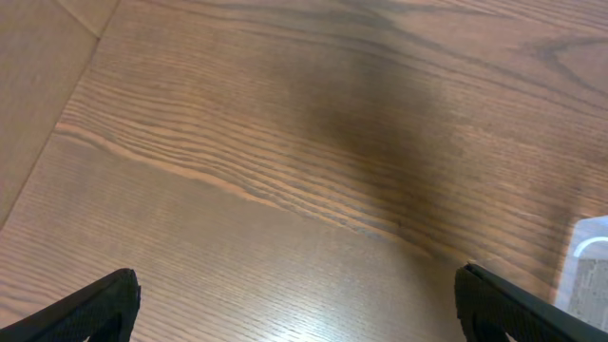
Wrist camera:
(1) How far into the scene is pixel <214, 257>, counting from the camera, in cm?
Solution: 31.9 centimeters
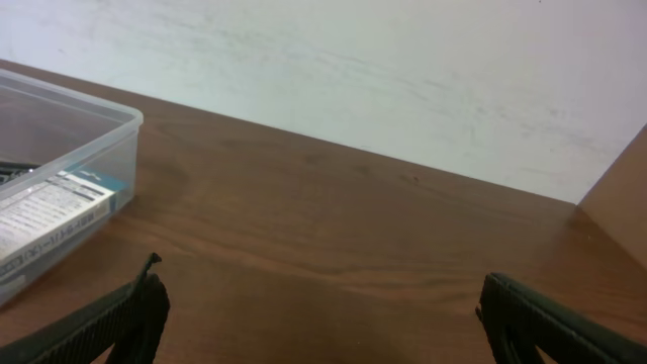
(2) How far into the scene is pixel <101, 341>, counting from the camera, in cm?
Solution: 6.9 centimeters
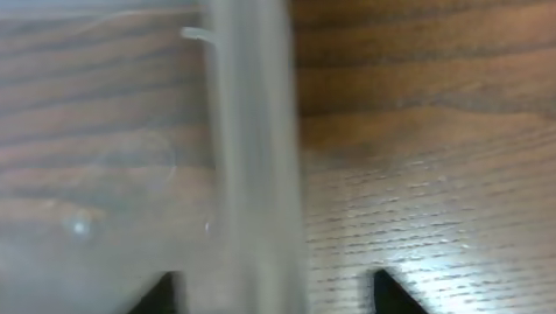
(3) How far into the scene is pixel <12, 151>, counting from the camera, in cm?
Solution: 15.6 centimeters
